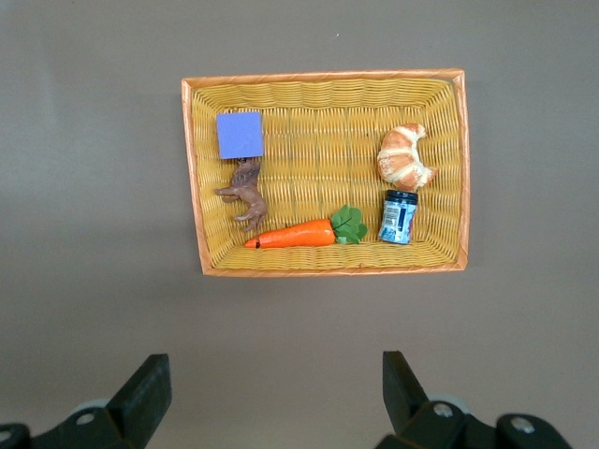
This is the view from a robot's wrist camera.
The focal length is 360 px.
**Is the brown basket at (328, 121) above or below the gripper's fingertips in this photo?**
Above.

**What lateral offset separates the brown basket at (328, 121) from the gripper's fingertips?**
Right 5.4 cm.

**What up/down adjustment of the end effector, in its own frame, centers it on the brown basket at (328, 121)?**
Up 17.3 cm.

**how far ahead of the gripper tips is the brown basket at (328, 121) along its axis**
41.0 cm.

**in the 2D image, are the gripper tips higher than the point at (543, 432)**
Yes.

